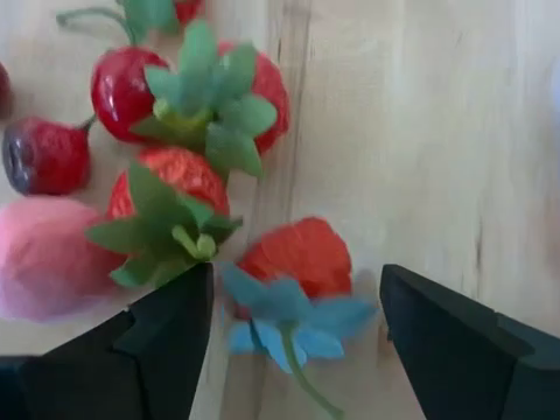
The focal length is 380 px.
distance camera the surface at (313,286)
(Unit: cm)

9.8 cm

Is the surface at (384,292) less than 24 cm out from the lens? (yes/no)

Yes

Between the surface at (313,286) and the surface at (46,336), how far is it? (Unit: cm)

7.6 cm

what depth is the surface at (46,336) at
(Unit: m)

0.102 m

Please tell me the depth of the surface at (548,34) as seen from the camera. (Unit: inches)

5.8 in

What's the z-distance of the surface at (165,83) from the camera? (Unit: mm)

95 mm

